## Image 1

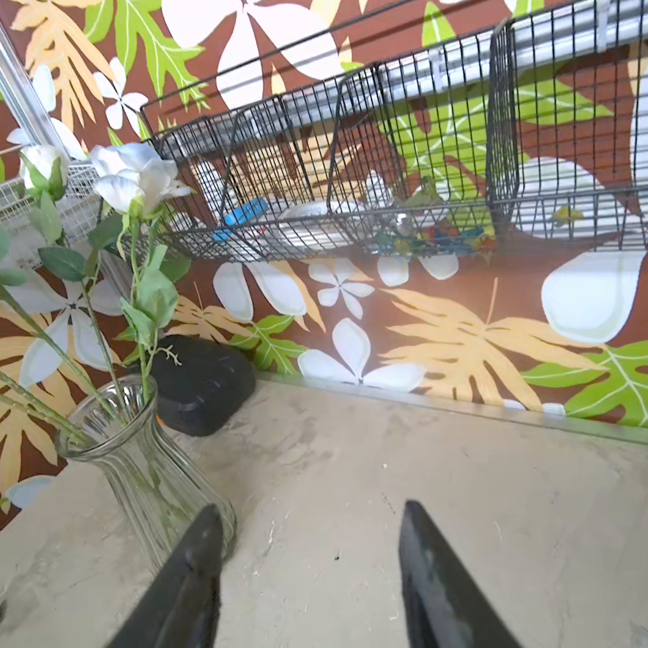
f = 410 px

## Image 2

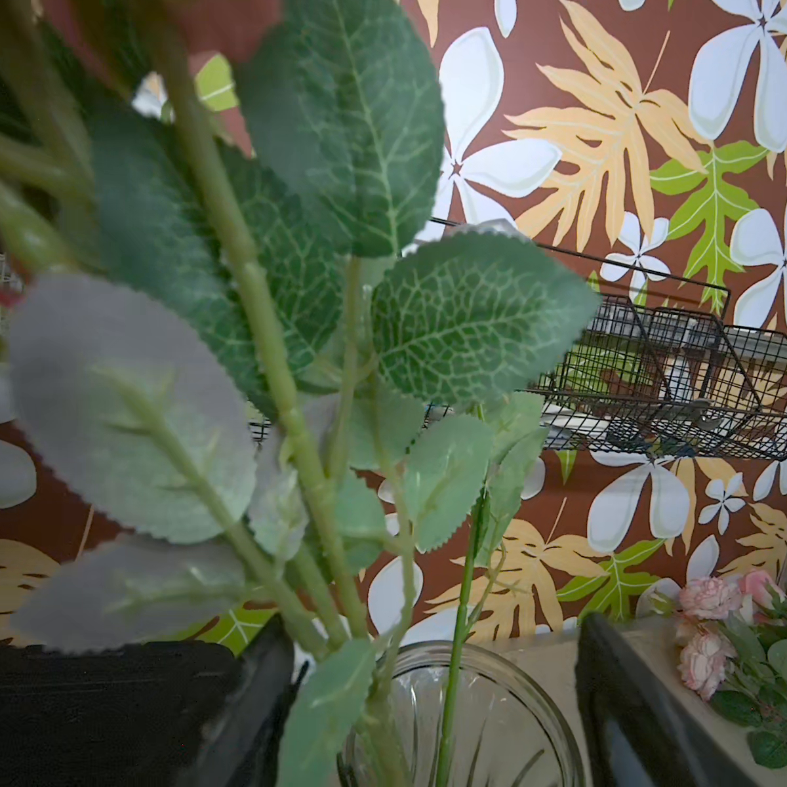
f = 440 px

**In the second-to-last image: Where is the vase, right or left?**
left

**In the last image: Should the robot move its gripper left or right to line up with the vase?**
right

